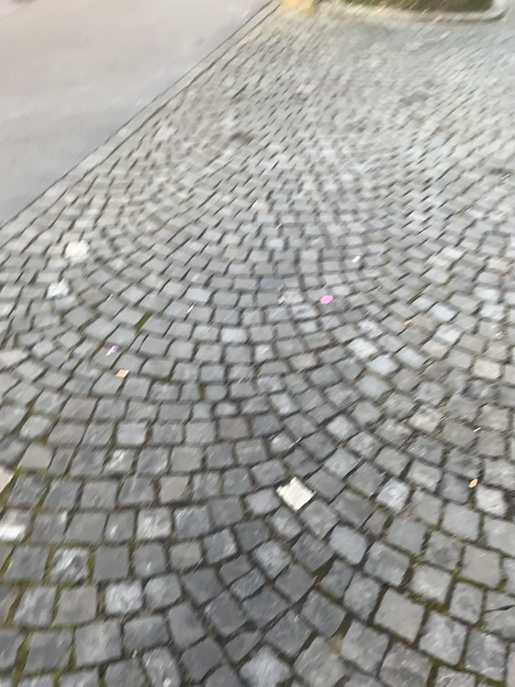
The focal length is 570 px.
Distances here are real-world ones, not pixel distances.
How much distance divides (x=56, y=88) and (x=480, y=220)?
105 inches

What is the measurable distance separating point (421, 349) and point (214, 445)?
790 mm

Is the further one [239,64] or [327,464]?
[239,64]

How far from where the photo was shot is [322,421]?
1740 millimetres

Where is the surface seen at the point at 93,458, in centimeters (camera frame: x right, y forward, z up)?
(-47, 165, -36)

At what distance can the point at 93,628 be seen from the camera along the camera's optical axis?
4.29 ft

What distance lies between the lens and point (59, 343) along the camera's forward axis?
2.01m

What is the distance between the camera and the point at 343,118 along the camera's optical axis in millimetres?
3258

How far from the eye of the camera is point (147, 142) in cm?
303

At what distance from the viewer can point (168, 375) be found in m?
1.89

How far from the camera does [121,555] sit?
4.70 feet

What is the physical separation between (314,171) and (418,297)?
3.30 ft

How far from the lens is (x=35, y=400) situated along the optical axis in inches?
72.0

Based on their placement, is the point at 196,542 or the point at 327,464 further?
the point at 327,464

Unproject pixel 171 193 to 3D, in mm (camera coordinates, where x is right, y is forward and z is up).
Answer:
(-397, 2674, 670)

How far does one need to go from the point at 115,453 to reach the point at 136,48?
3322 millimetres

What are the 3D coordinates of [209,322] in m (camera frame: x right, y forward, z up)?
(-0.17, 2.07, 0.05)

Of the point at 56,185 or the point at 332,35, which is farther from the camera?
the point at 332,35

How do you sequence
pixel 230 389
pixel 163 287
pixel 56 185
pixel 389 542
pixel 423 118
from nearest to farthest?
pixel 389 542 → pixel 230 389 → pixel 163 287 → pixel 56 185 → pixel 423 118

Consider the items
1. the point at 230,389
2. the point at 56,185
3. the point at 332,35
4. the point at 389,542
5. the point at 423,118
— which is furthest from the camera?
the point at 332,35

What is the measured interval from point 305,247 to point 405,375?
770 millimetres

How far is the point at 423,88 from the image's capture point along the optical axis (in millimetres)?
3586

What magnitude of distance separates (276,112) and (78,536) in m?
2.62
